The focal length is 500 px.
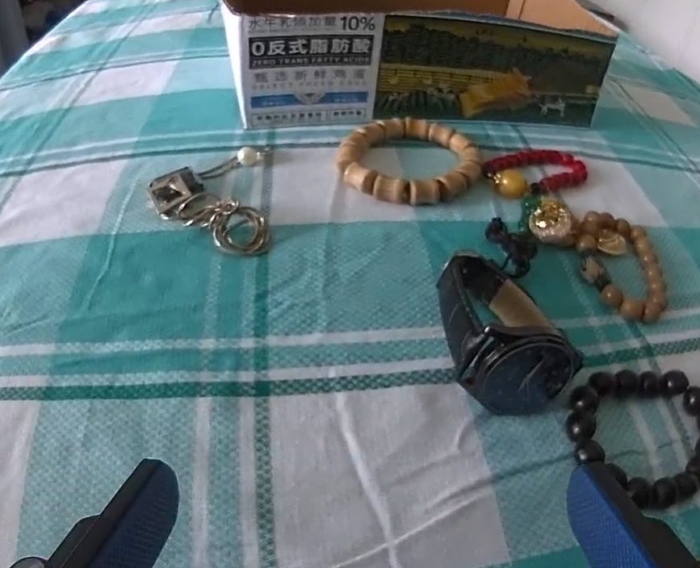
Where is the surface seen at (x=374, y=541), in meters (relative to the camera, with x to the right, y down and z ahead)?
(0.007, 0.082, 0.143)

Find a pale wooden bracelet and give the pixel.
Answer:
[411,160]

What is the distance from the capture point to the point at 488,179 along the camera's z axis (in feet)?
0.94

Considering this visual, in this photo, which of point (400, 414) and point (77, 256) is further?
point (77, 256)

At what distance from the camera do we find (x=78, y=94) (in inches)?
14.24

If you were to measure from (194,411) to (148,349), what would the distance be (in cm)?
3.7

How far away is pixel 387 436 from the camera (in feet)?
0.56

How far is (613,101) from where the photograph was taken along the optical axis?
1.381ft

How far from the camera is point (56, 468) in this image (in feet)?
0.49

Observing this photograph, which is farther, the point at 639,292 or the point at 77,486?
the point at 639,292

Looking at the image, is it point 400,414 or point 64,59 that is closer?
point 400,414

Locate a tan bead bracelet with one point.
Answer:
(629, 269)

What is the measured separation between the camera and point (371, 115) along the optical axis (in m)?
0.33

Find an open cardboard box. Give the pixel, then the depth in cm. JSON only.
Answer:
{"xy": [415, 60], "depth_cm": 30.0}

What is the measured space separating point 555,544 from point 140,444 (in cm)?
15.0

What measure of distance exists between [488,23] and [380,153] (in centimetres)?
11.5

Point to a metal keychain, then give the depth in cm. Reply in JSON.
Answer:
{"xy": [207, 200], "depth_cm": 25.5}

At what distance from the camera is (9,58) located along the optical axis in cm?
141.0

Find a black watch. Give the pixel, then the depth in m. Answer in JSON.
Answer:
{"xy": [507, 337], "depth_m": 0.161}

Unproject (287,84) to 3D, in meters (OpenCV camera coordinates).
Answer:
(-0.040, -0.127, 0.298)

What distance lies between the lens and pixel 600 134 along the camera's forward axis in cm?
36.1

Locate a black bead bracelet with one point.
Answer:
[644,429]

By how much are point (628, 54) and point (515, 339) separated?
63.0 centimetres
